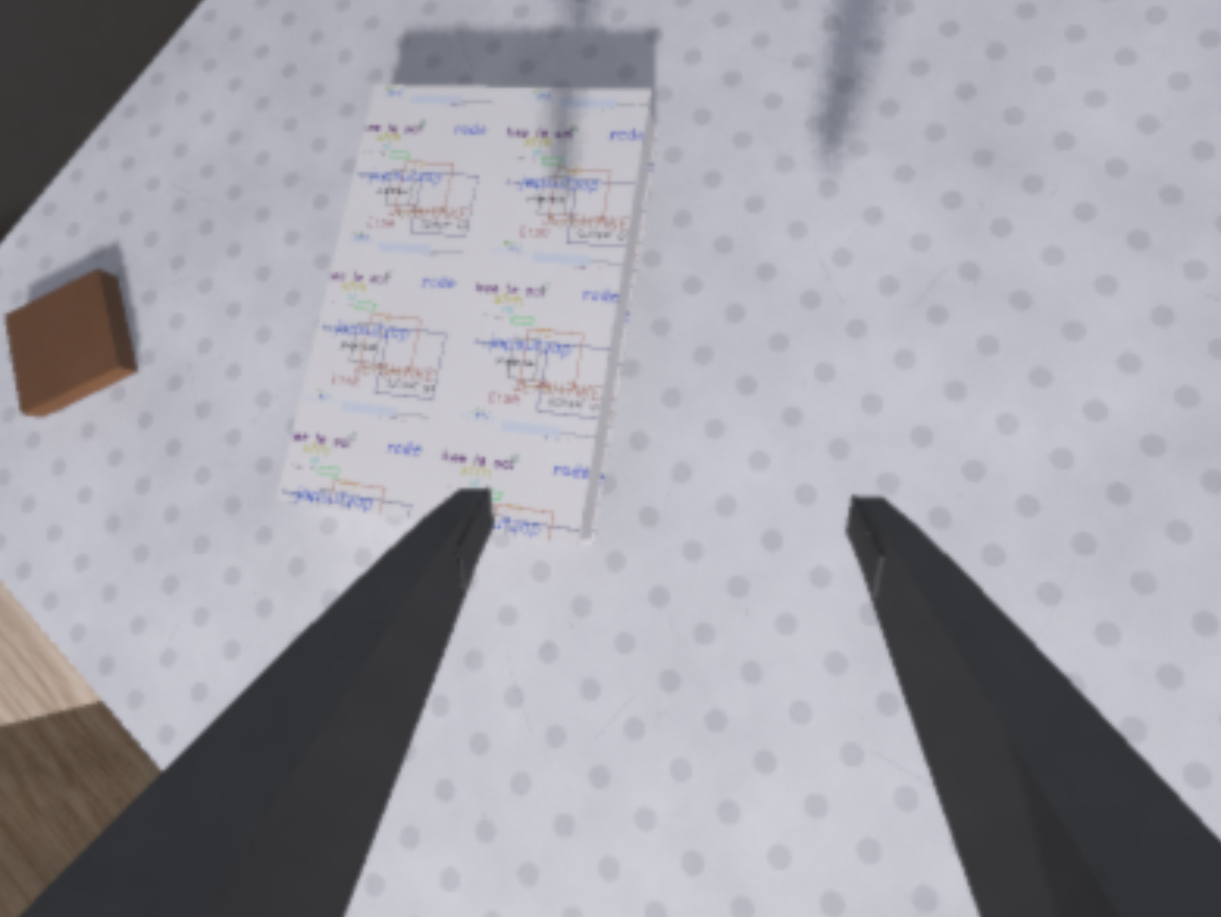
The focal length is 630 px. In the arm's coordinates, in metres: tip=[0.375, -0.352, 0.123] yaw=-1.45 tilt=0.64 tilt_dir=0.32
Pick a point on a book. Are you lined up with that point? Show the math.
Book: at (477, 308)
Going straight down, the gripper lands at: (700, 518)
Gap right in the picture ≈ -0.086 m
Gap up in the picture ≈ 0.080 m
Picture right, in the arm's axes = (cos(yaw), sin(yaw)) = (cos(-1.45), sin(-1.45)) = (0.121, -0.993)
Picture up, in the arm's axes = (-sin(yaw), cos(yaw)) = (0.993, 0.121)
Move = gap right × picture right + gap up × picture up = -0.086 × (0.121, -0.993) + 0.080 × (0.993, 0.121) = (0.069, 0.095) m
Target = tip + move = (0.375, -0.352) + (0.069, 0.095) = (0.444, -0.257) m
Length of the move = √(0.069² + 0.095²) = 0.117 m
Lined up (within 0.02 m)? 0.117 ≥ 0.02, so no
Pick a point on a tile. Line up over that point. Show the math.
Tile: at (70, 345)
Going straight down, the gripper lands at: (700, 518)
Gap right in the picture ≈ -0.293 m
Gap up in the picture ≈ 0.074 m
Picture right, in the arm's axes = (cos(yaw), sin(yaw)) = (cos(-1.45), sin(-1.45)) = (0.121, -0.993)
Picture up, in the arm's axes = (-sin(yaw), cos(yaw)) = (0.993, 0.121)
Move = gap right × picture right + gap up × picture up = -0.293 × (0.121, -0.993) + 0.074 × (0.993, 0.121) = (0.038, 0.300) m
Target = tip + move = (0.375, -0.352) + (0.038, 0.300) = (0.413, -0.052) m
Length of the move = √(0.038² + 0.300²) = 0.302 m
Lined up already (within 0.02 m)? 0.302 ≥ 0.02, so no
